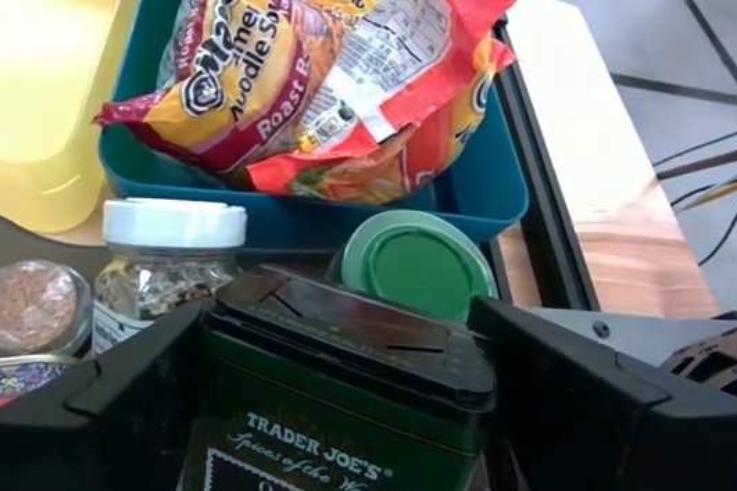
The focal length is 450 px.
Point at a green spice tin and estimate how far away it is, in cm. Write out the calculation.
Pixel: (347, 397)
Opposite edges: (202, 380), (484, 416)
Apparent size = √((484 − 202)² + (416 − 380)²) = 284 px
Physical size ≈ 5.1 cm
Depth = focal length × physical size / apparent size = 450 × 5.1 / 284 = 8.1 cm
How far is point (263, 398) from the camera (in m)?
0.084
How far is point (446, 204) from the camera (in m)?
0.267
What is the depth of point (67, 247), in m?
0.156
